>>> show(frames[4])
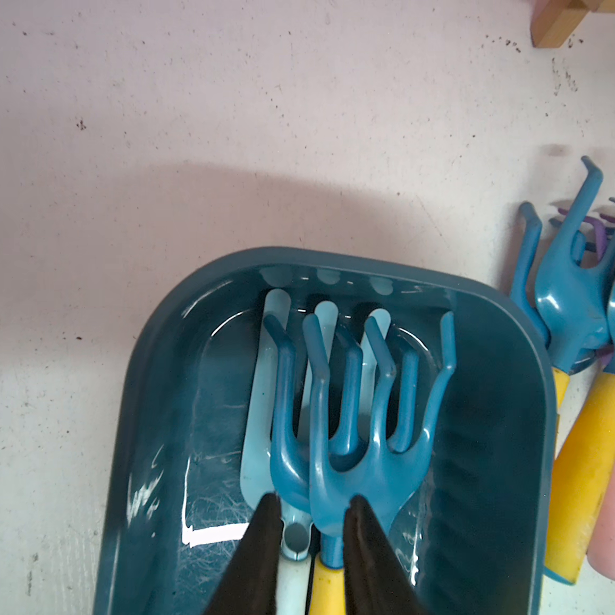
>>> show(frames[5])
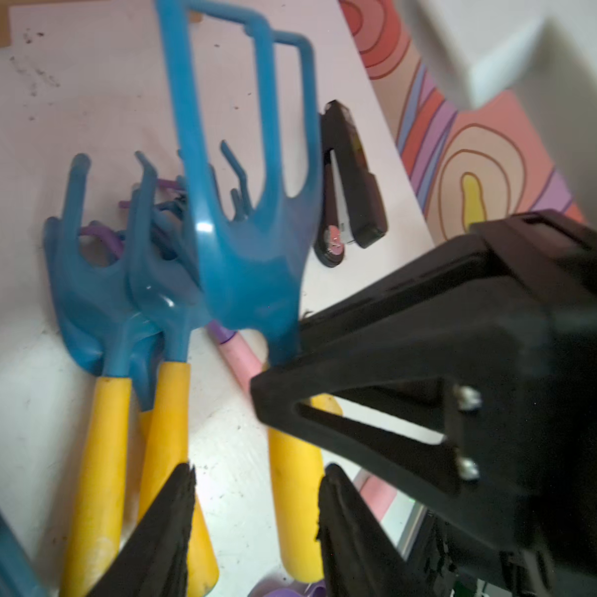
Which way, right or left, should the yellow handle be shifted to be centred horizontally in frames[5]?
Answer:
right
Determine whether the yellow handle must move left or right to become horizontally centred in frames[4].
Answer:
left
